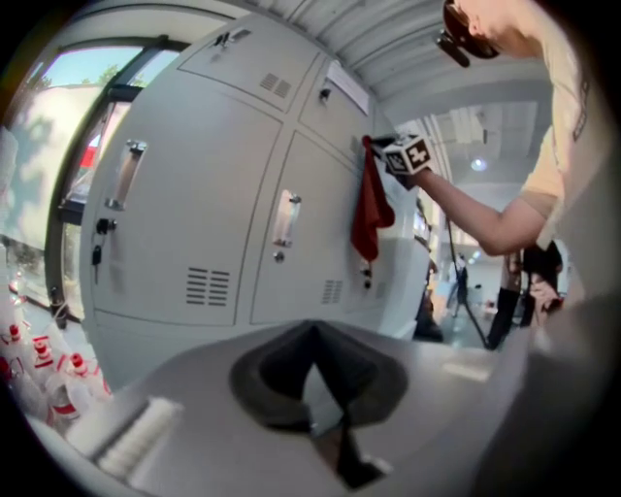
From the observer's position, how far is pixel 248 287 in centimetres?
24.9

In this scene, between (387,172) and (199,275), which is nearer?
(199,275)

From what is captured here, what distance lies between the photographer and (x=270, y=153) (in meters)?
0.248

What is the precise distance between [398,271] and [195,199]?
2.484ft

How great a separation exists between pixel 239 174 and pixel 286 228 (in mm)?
133

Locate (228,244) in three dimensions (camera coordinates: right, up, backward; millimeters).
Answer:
(-137, 6, -224)

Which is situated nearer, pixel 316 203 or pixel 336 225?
pixel 316 203

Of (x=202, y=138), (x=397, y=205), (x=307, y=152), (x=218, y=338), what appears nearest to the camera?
(x=202, y=138)

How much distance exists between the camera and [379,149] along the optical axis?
33.5cm

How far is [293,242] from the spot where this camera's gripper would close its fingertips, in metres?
0.203

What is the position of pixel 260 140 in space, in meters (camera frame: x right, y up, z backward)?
(-0.096, 0.205, -0.232)

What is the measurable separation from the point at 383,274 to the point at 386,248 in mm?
108

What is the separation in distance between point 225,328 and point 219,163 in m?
0.289

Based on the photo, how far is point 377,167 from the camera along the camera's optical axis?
47.4 cm

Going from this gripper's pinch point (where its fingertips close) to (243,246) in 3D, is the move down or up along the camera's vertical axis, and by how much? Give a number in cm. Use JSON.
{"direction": "up", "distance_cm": 5.7}

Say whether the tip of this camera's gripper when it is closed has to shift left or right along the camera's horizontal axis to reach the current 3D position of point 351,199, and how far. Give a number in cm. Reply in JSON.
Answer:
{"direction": "right", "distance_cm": 10.8}

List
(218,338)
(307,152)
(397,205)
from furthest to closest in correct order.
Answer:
(397,205) → (307,152) → (218,338)

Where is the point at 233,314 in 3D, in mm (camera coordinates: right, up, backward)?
(-141, -120, -234)

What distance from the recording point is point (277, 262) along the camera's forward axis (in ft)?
0.920

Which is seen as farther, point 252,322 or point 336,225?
point 336,225

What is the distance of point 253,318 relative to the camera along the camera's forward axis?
25.8 centimetres

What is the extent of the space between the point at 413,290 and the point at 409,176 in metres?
0.668

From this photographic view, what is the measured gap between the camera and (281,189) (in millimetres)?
271

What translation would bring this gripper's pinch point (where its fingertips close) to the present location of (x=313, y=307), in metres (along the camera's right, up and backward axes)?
(-0.001, -0.093, -0.235)

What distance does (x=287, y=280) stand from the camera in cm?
29.6

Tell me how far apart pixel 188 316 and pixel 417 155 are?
526 mm

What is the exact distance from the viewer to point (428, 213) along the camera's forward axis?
400.3 centimetres
